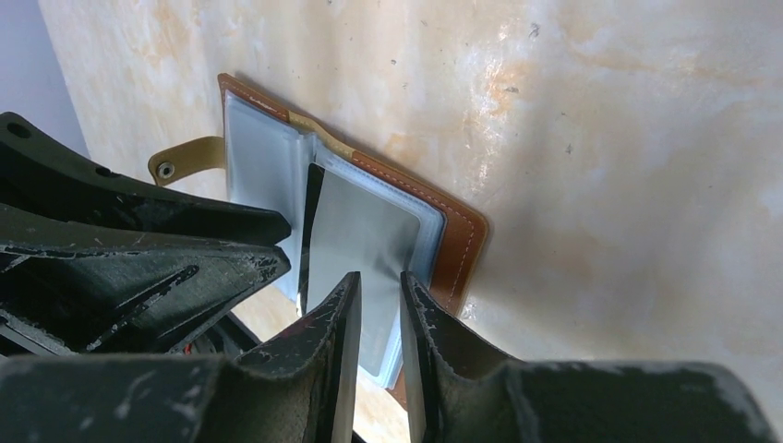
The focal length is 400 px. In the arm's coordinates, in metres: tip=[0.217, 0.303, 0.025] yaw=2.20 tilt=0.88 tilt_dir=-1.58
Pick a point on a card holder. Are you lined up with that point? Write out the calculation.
Card holder: pixel (387, 226)
Going straight down, the gripper lands at: (392, 273)
Offset right in the picture ~ -0.004 m
Offset up in the picture ~ 0.019 m
Picture right, in the arm's axes = (cos(yaw), sin(yaw)) = (cos(2.20), sin(2.20)) = (-0.589, 0.808)
Picture up, in the arm's axes = (-sin(yaw), cos(yaw)) = (-0.808, -0.589)
Move = offset right * picture right + offset up * picture up = -0.004 * (-0.589, 0.808) + 0.019 * (-0.808, -0.589) = (-0.013, -0.014) m
New position = tip + move = (0.217, 0.303) + (-0.013, -0.014) = (0.204, 0.289) m
Distance to move = sqrt((-0.013)**2 + (-0.014)**2) = 0.019 m
Lined up (within 0.02 m)? 0.019 < 0.02, so yes
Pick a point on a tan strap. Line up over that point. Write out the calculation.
Tan strap: pixel (197, 156)
Going straight down, the gripper lands at: (392, 273)
Offset right in the picture ~ -0.123 m
Offset up in the picture ~ 0.029 m
Picture right, in the arm's axes = (cos(yaw), sin(yaw)) = (cos(2.20), sin(2.20)) = (-0.589, 0.808)
Picture up, in the arm's axes = (-sin(yaw), cos(yaw)) = (-0.808, -0.589)
Move = offset right * picture right + offset up * picture up = -0.123 * (-0.589, 0.808) + 0.029 * (-0.808, -0.589) = (0.049, -0.116) m
New position = tip + move = (0.217, 0.303) + (0.049, -0.116) = (0.266, 0.187) m
Distance to move = sqrt(0.049**2 + (-0.116)**2) = 0.126 m
Lined up to begin with (within 0.02 m)? 0.126 >= 0.02, so no
